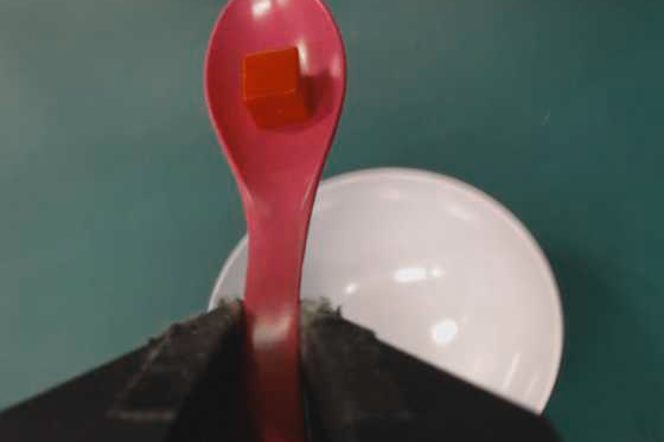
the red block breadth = 0.013 meters.
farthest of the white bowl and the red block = The white bowl.
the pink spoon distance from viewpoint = 0.166 meters.
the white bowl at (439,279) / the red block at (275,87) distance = 0.233 meters.
